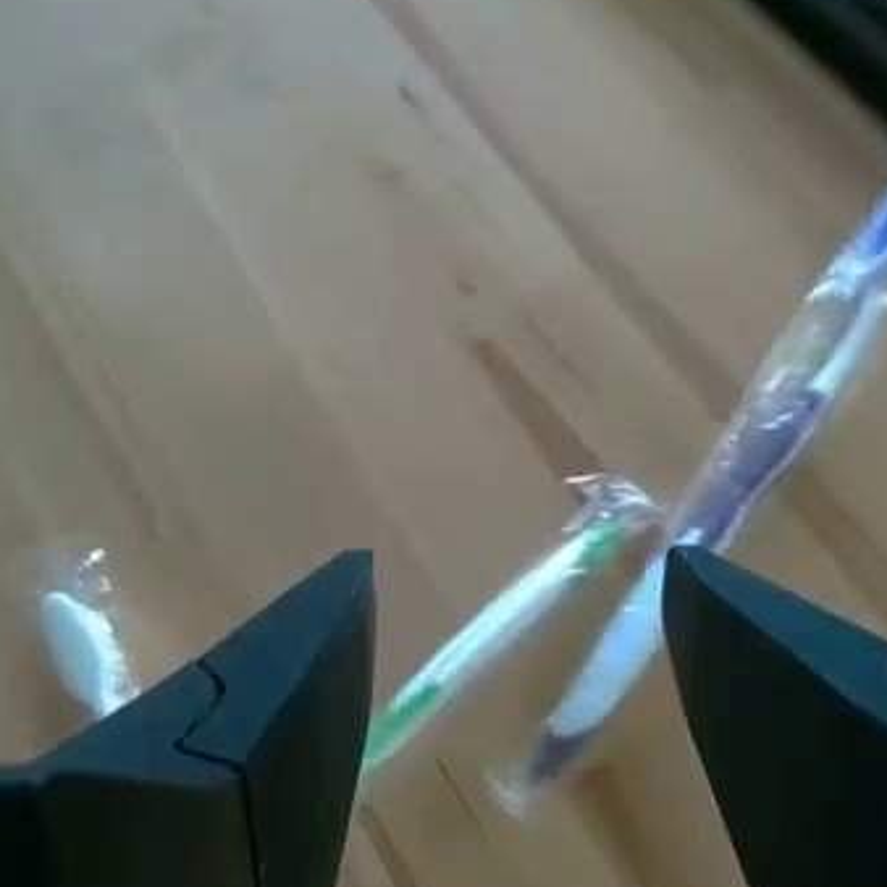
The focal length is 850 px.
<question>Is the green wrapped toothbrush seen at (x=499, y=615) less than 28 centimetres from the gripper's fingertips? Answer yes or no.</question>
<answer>Yes</answer>
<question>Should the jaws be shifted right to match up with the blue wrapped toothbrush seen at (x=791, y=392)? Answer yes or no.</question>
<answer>Yes</answer>
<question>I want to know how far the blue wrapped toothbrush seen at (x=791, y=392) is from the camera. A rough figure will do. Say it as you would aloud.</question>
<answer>Twenty-three centimetres</answer>
